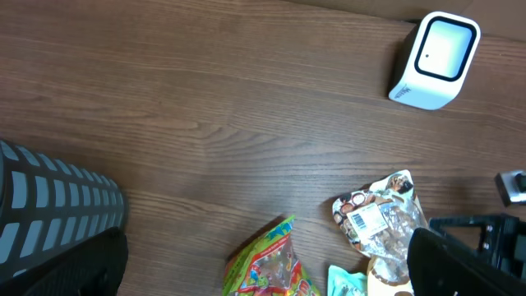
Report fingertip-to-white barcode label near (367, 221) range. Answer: 0.334 m
